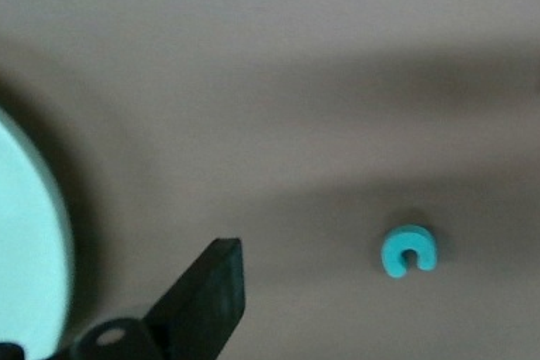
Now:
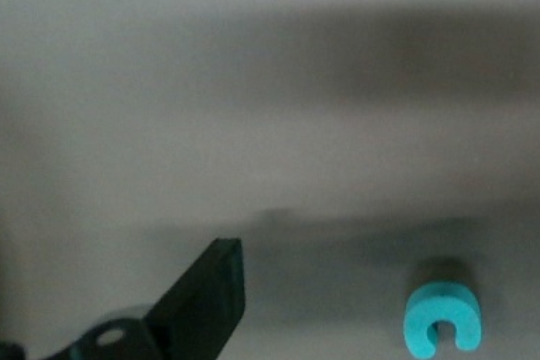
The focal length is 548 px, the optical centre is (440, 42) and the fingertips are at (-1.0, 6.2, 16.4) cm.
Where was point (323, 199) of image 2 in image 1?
[332, 174]
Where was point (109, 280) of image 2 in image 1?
[186, 240]
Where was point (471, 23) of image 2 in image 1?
[423, 51]
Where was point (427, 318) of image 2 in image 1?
[398, 248]
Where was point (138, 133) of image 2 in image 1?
[211, 140]
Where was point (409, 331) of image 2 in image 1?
[386, 258]
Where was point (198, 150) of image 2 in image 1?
[250, 148]
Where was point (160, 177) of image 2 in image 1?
[224, 168]
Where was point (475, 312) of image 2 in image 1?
[431, 244]
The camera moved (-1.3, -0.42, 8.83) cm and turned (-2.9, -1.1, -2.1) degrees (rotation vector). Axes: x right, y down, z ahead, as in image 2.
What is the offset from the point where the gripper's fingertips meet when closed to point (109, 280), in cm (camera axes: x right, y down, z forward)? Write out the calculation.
Match in image 1: (186, 240)
Lens distortion: small
With the camera's turn undone = (186, 240) rotated by (2.9, 1.1, 2.1) degrees = (196, 199)
Shift in x = 196 - 109 = 87 px
Pixels from centre = 196 - 440 = -244 px
Depth = (focal length * move right - pixels from centre * move ahead) / shift = (548 * (-1.3) - (-244) * 8.83) / 87 = (-712.4 - (-2154.52)) / 87 = 1442.12 / 87 = 16.6 cm
Right of the camera = (x - centre x) * depth / focal length = (109 - 440) * 16.6 / 548 = -10.0 cm
Down from the camera = (y - centre y) * depth / focal length = (280 - 42) * 16.6 / 548 = 7.2 cm
Offset = (right, down, depth) - fingertips = (-10.0, 7.2, 16.6) - (-1.0, 6.2, 16.4) = (-9.0, 1.0, 0.2) cm
Would closing now pinch that exact spot? no
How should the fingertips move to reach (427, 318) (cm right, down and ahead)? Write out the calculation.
Match in image 1: (398, 248)
Lens distortion: small
With the camera's turn undone = (398, 248) rotated by (2.9, 1.1, 2.1) degrees = (402, 215)
Shift in y = 215 - 318 = -103 px
Pixels from centre = 215 - 42 = 173 px
Depth = (focal length * move down - pixels from centre * move ahead) / shift = (548 * (-0.42) - 173 * 8.83) / (-103) = (-230.16 - 1527.59) / (-103) = -1757.75 / (-103) = 17.1 cm
Right of the camera = (x - centre x) * depth / focal length = (427 - 440) * 17.1 / 548 = -0.4 cm
Down from the camera = (y - centre y) * depth / focal length = (318 - 42) * 17.1 / 548 = 8.6 cm
Offset = (right, down, depth) - fingertips = (-0.4, 8.6, 17.1) - (-1.0, 6.2, 16.4) = (0.6, 2.4, 0.7) cm
Would closing now pinch that exact spot? no
